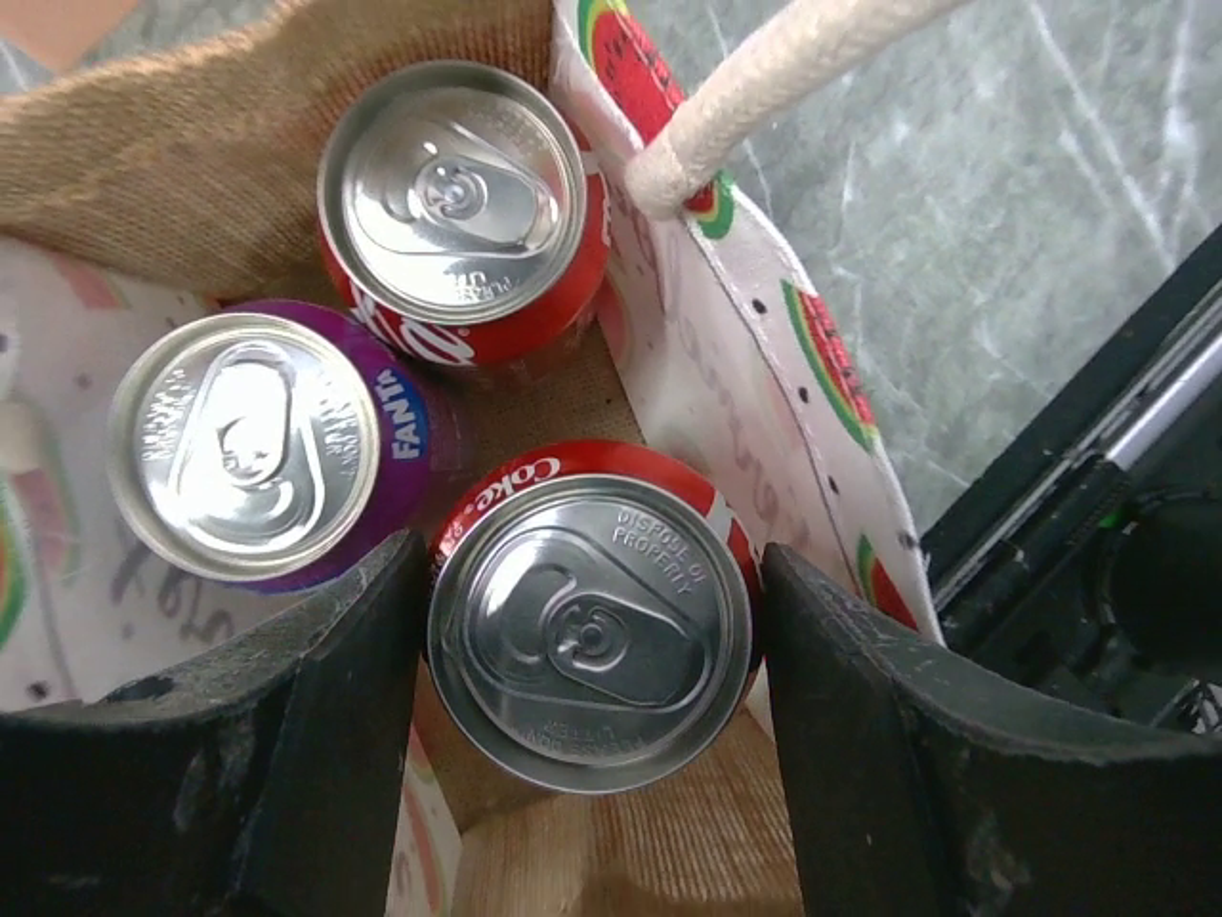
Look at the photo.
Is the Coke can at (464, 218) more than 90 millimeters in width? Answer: Nope
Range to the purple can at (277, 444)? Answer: It's roughly 149 millimeters from the lens.
